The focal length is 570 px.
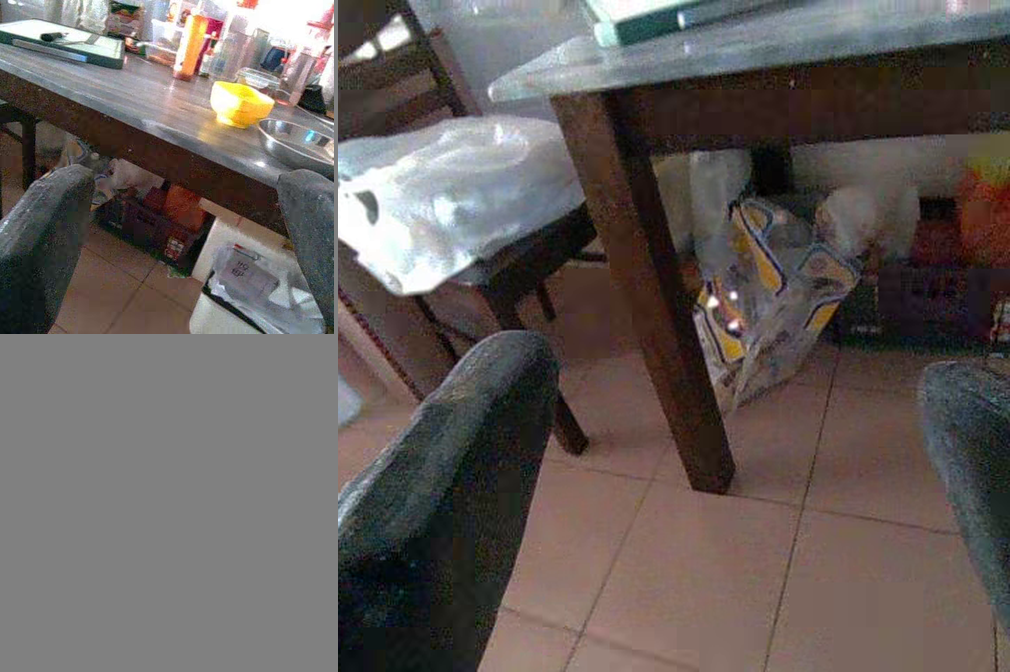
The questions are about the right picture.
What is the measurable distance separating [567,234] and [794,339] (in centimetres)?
43.2

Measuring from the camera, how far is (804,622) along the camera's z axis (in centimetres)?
78.2

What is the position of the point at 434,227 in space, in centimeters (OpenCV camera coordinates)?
(-35.3, -16.0, 84.7)

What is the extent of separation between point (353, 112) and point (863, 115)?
0.971 meters

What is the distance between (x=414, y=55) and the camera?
1.093m

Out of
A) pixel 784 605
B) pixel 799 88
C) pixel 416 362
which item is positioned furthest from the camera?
pixel 416 362

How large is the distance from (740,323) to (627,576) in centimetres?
47.9

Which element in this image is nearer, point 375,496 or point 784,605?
point 375,496

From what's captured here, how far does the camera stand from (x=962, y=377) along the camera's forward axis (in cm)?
9.3

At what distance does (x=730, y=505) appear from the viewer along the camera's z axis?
0.943m

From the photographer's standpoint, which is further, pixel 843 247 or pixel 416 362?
pixel 416 362

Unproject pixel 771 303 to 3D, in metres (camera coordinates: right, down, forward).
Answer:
(0.167, -0.057, 0.958)

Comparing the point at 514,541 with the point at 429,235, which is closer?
the point at 514,541

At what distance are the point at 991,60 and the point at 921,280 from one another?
2.123 feet

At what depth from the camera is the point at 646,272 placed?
65.4 centimetres

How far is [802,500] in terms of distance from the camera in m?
0.918

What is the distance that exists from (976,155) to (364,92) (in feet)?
3.645

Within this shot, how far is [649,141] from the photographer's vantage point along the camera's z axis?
0.558 metres

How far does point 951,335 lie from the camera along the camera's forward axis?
1.060m

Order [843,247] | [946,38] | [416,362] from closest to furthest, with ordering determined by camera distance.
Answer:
[946,38] < [843,247] < [416,362]

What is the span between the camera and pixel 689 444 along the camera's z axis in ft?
2.861

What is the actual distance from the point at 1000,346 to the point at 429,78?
1.233 m

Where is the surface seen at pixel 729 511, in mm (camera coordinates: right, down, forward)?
(93, 292, 934)
